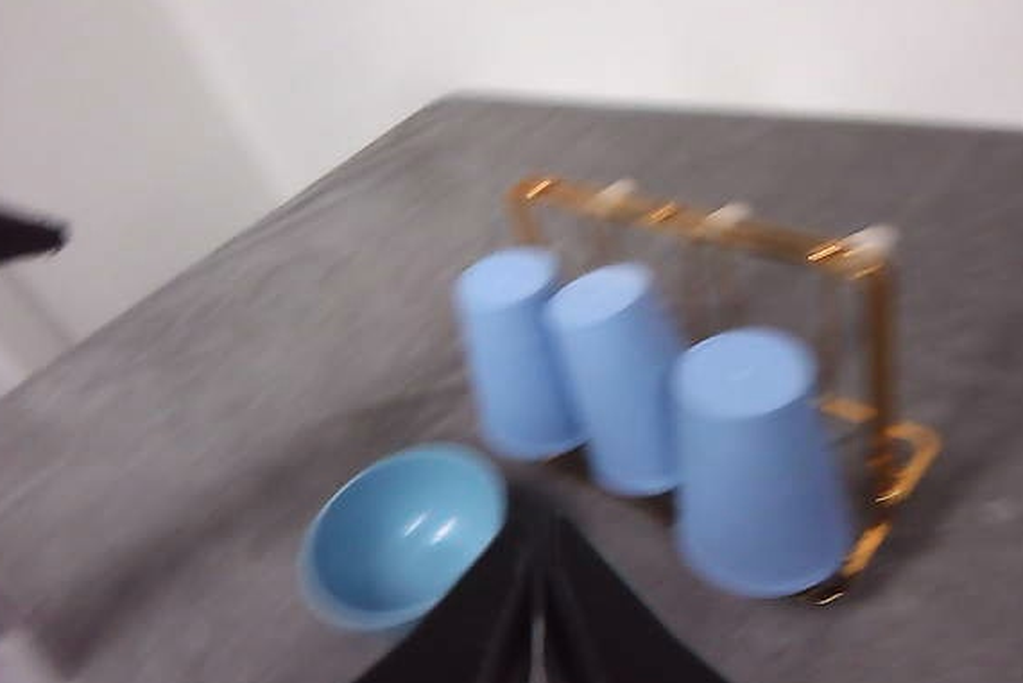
Operator: Would you be wrong to say the cup is in neither the centre nor the right of the picture?
Robot: yes
Operator: Suppose a robot drags the cup a little to the right. Relative to the image, is that toward the centre or away from the centre?
Robot: away from the centre
